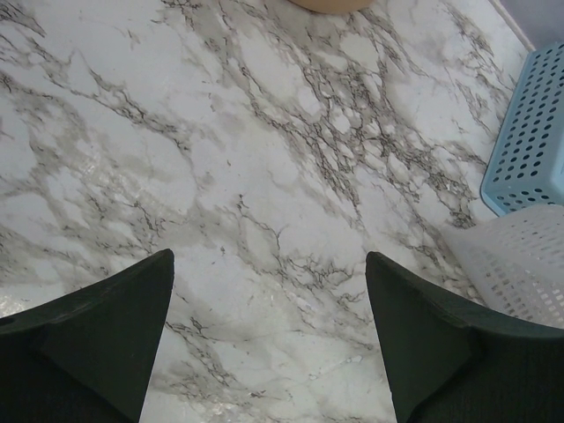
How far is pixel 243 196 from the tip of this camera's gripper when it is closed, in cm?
19.0

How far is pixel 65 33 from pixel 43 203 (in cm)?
14.3

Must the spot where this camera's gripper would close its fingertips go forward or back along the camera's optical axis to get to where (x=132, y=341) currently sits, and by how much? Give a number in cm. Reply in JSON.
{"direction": "back", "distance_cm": 4.1}

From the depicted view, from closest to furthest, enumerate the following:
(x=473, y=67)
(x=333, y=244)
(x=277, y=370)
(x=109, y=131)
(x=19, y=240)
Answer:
(x=19, y=240) → (x=109, y=131) → (x=277, y=370) → (x=333, y=244) → (x=473, y=67)

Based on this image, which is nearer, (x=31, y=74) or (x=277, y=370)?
(x=31, y=74)

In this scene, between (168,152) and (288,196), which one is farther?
(288,196)

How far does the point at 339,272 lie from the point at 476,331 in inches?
12.03

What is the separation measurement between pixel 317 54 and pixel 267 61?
64 millimetres

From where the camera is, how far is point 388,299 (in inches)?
4.62

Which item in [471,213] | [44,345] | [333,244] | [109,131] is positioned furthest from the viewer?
[471,213]

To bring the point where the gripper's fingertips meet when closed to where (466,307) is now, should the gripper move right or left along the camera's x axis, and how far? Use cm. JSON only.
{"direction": "right", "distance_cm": 5.2}

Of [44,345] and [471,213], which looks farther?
[471,213]

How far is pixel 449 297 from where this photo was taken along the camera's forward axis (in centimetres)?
9.4

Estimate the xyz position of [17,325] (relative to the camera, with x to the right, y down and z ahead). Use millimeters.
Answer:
(-56, 23, 72)

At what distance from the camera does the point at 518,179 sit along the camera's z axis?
43.0 cm

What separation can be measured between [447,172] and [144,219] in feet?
1.212

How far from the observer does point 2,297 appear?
251 mm

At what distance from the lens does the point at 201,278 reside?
0.309 metres

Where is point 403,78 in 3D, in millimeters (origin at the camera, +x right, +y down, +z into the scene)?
(148, -172, 431)

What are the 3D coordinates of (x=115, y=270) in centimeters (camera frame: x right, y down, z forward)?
(-14.0, 4.5, 28.2)

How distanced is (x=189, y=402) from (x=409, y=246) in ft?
0.935

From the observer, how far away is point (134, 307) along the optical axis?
0.110 m

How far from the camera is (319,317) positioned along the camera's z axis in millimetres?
353

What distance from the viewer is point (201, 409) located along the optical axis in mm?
298

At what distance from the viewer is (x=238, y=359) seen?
31.6cm

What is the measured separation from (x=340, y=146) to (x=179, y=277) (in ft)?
0.713

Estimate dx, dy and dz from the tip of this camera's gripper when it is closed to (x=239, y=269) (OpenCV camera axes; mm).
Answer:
(-36, 31, 175)
